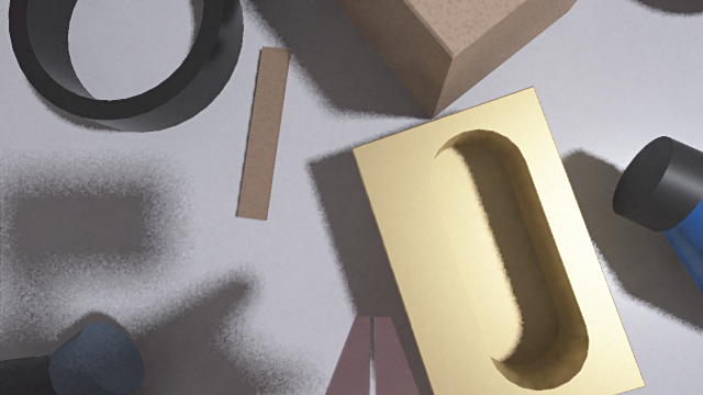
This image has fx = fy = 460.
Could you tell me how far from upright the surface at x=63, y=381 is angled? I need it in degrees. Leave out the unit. 84
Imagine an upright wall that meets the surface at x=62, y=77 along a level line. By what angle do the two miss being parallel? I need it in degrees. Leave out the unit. 0
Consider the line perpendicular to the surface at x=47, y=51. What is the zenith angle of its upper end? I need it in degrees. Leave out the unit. 90
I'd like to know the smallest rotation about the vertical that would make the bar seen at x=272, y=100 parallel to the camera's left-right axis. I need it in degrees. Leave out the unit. 82
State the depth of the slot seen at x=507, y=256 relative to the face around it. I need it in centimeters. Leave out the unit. 3
